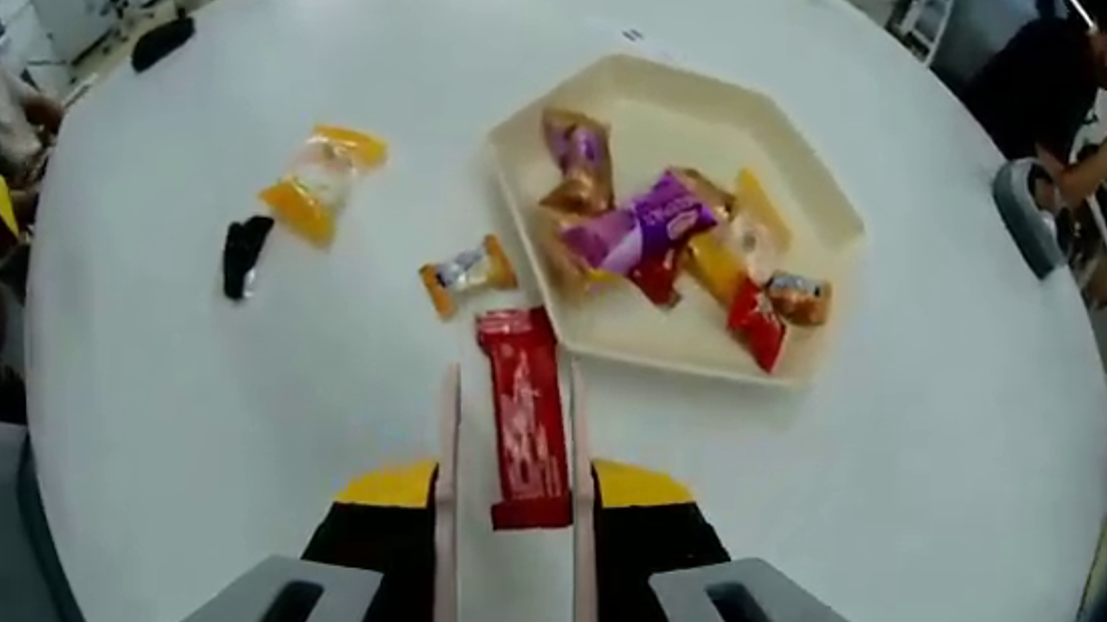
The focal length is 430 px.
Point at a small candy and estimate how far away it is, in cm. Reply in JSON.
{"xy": [476, 270], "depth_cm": 19.7}
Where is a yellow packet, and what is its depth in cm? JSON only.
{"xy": [310, 192], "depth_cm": 20.6}
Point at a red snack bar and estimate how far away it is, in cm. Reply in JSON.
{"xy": [516, 337], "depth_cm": 17.8}
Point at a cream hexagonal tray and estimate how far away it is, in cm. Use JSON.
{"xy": [673, 115], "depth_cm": 25.6}
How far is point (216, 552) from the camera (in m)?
0.13
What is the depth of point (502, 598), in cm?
13.4
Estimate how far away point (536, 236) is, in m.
0.19
